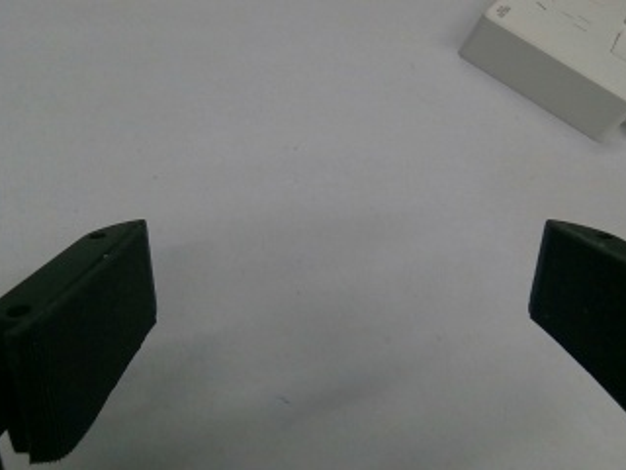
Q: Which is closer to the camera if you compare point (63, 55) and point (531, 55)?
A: Point (63, 55)
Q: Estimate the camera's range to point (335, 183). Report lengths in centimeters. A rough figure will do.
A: ~16 cm
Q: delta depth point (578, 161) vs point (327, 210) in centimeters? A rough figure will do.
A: ~5 cm
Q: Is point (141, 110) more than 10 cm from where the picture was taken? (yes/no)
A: Yes
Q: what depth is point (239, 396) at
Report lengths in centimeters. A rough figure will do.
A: ~11 cm
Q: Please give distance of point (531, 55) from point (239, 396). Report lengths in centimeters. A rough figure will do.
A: ~21 cm
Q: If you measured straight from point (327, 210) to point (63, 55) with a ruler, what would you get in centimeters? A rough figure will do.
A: ~12 cm
